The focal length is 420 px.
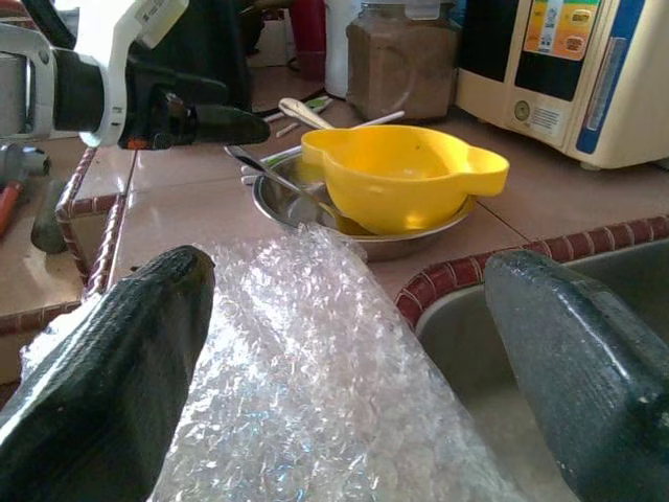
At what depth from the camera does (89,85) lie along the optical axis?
25.8cm

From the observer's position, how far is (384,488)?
0.401 feet

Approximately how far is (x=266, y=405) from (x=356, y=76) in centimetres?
45.9

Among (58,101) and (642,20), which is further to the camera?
(642,20)

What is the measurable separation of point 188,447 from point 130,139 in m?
0.23

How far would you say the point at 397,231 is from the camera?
11.06 inches

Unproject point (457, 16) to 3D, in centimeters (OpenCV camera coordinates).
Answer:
(14.2, -25.7, 46.4)

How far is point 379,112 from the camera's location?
495mm

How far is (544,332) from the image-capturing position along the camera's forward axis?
7.5 cm

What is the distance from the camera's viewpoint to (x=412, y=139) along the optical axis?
0.34 meters

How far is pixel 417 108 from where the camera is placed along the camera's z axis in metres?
0.49

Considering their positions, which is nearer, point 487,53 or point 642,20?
point 642,20

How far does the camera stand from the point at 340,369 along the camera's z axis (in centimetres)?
15.6

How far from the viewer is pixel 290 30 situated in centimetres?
79.4

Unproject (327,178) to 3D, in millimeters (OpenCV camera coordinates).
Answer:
(-2, -46, 287)

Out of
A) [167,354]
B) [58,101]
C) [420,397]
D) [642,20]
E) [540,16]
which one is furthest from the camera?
[540,16]

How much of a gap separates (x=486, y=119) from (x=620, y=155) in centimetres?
15.3

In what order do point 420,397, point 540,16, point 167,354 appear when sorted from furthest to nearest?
point 540,16 > point 420,397 > point 167,354

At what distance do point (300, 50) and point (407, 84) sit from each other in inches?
12.53

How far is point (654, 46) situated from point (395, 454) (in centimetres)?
34.1

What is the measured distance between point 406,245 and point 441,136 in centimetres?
10.5

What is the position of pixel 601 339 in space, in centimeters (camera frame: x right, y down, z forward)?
(4.1, 1.4, 6.2)

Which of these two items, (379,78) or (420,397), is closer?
(420,397)
